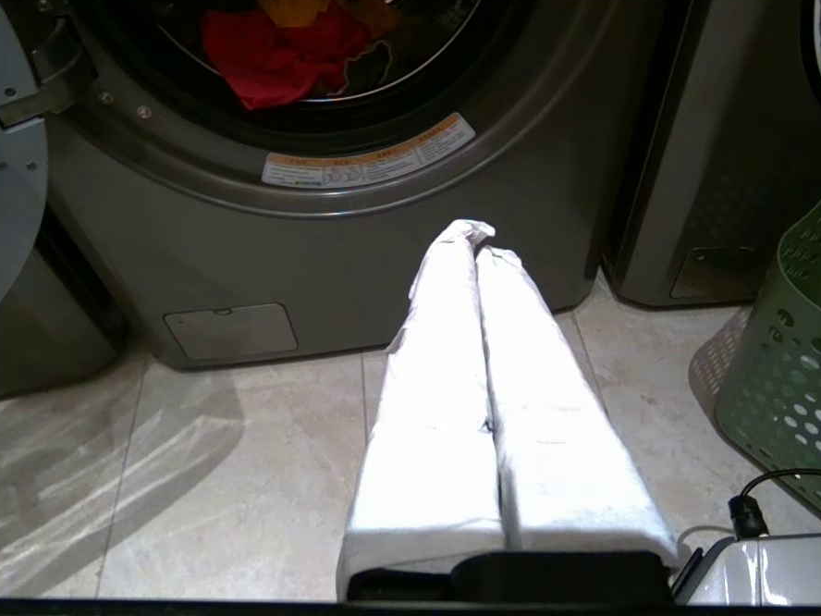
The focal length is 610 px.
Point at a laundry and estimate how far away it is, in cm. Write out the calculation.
Position in the image: (275, 62)
Edge pixels: (209, 61), (359, 53)
Size in pixels = sqrt((359 - 209)^2 + (61 - 53)^2) = 150 px
True size ≈ 17.7 cm
Distance from the camera = focal length * true size / size in pixels = 610 * 17.7 / 150 = 72.0 cm
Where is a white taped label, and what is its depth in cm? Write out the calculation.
Position in the image: (288, 170)
Edge pixels: (264, 181), (474, 134)
Size in pixels = sqrt((474 - 264)^2 + (181 - 134)^2) = 215 px
True size ≈ 23.6 cm
Distance from the camera = focal length * true size / size in pixels = 610 * 23.6 / 215 = 67.0 cm
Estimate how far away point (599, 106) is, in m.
0.638
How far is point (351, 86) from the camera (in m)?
0.724
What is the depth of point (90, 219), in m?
0.641
